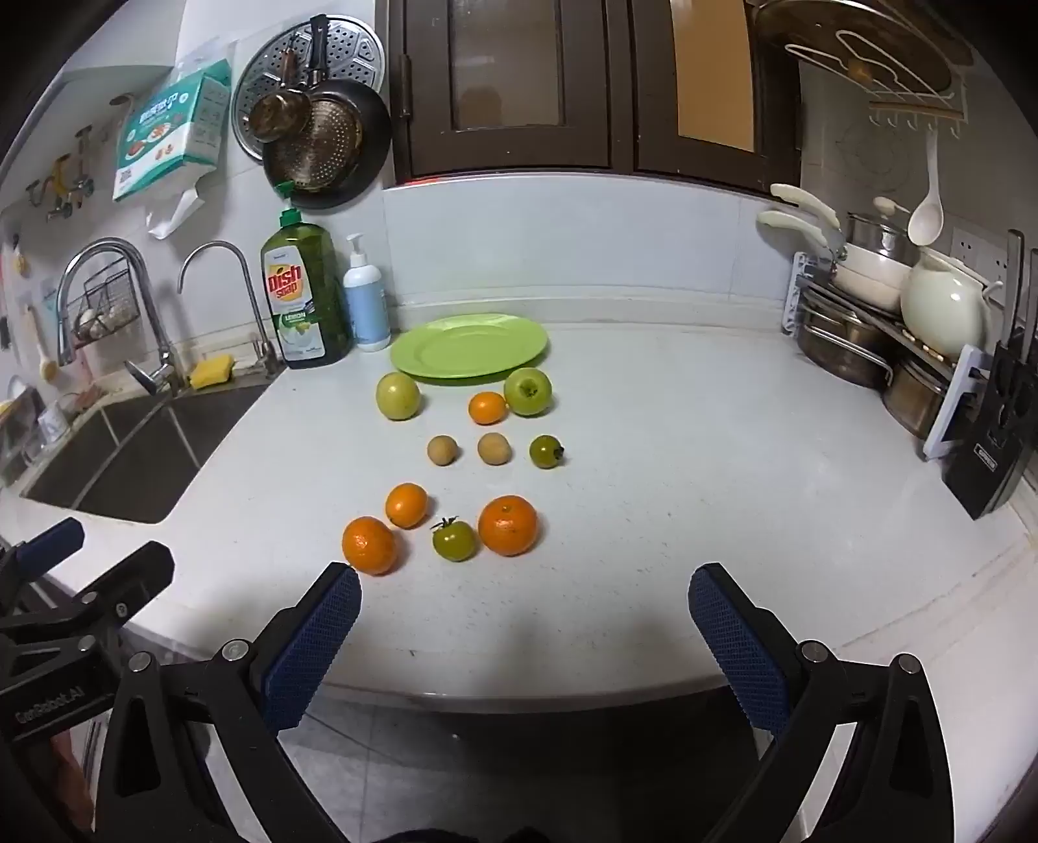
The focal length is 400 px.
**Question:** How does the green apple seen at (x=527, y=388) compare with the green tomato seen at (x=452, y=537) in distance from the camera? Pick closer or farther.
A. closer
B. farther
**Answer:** B

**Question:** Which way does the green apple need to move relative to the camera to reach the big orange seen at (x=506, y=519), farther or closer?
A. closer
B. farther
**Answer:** A

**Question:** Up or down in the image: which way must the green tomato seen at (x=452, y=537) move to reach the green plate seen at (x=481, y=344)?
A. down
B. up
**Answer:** B

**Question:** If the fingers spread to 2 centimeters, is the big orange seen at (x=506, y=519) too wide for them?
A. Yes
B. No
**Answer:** A

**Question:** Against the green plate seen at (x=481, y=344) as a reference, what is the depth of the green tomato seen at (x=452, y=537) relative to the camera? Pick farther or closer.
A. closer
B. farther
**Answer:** A

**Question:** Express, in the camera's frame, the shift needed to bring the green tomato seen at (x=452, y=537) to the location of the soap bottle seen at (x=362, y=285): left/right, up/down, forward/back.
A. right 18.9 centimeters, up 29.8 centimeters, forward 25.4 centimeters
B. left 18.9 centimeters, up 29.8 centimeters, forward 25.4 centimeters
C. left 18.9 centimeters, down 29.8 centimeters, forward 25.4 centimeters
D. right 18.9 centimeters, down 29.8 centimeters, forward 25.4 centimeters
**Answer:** B

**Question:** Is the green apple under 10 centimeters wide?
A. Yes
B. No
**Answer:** A

